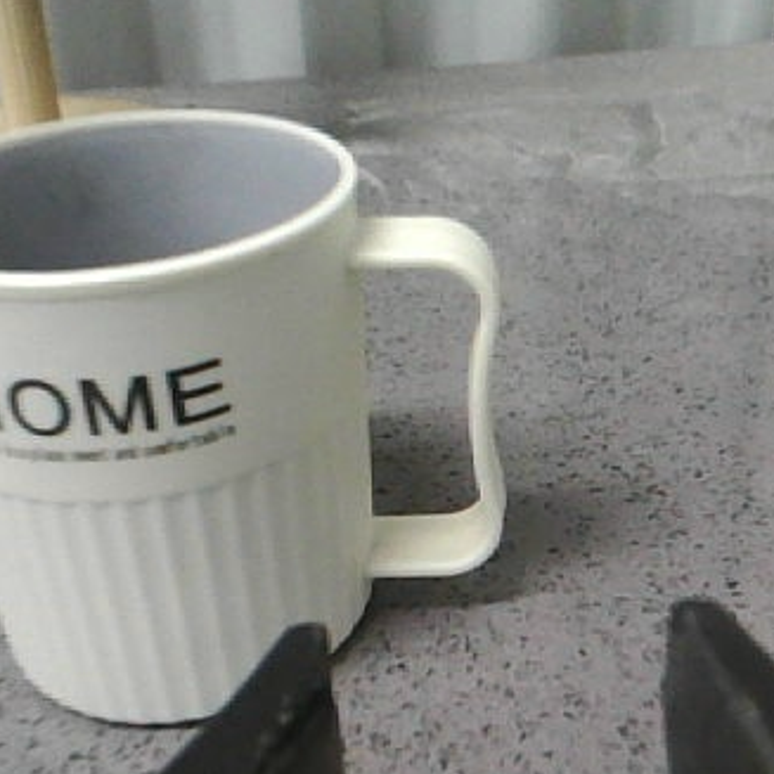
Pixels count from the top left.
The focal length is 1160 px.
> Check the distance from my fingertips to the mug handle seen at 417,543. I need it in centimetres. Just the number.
13.4
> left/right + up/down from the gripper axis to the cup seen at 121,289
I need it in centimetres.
5.8 left and 2.2 up
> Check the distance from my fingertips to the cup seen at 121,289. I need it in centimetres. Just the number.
9.4
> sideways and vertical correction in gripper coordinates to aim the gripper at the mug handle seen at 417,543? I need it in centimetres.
1.7 left and 5.0 down
